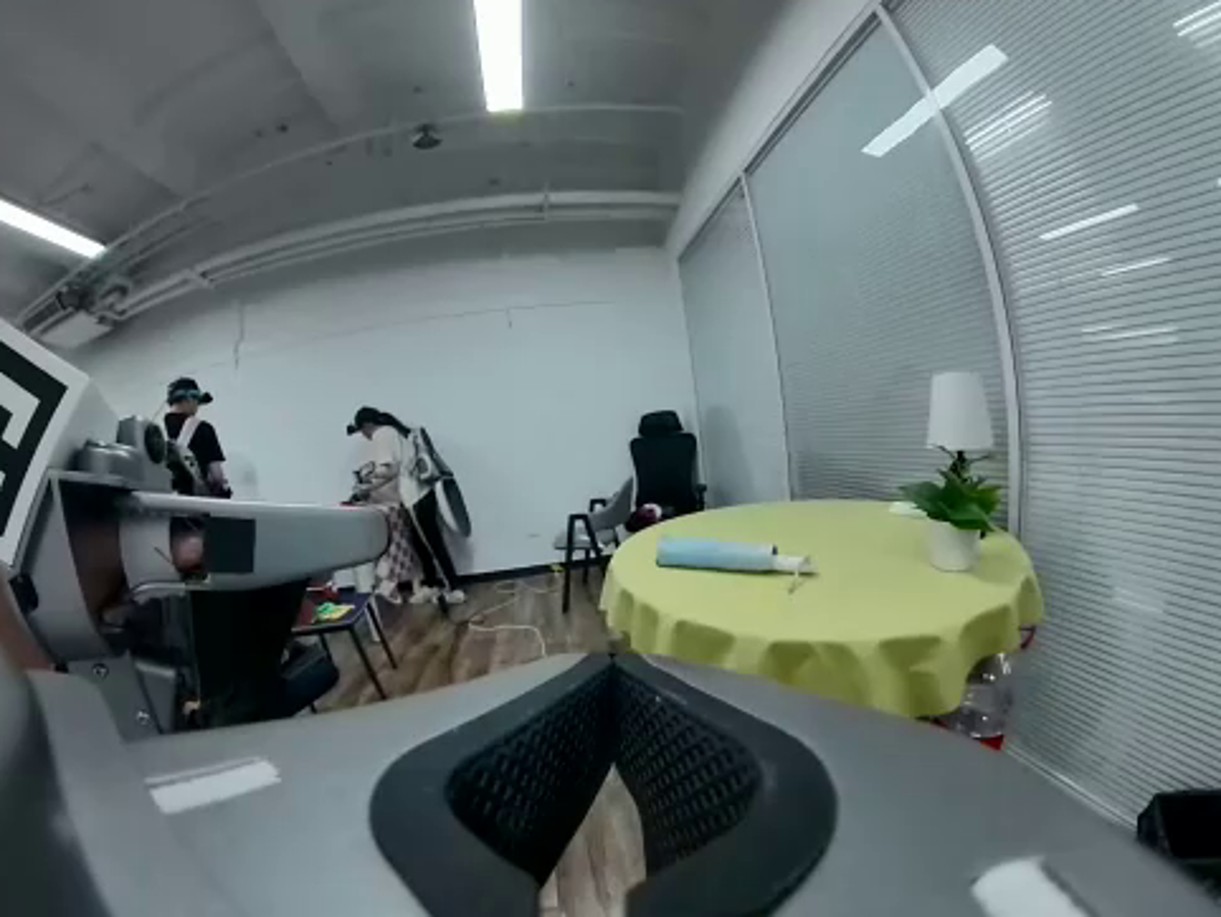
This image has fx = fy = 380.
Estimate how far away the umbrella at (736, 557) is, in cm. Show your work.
Physical span ≈ 31.8 cm
Edge pixels: (656, 551), (808, 563)
Span in pixels = √((808 - 656)² + (563 - 551)²) = 152 px
Depth = focal length · physical span / span in pixels = 380 · 31.8 / 152 = 79.5 cm
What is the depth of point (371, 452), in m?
2.721
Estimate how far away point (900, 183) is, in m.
0.912
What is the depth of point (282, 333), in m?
2.599
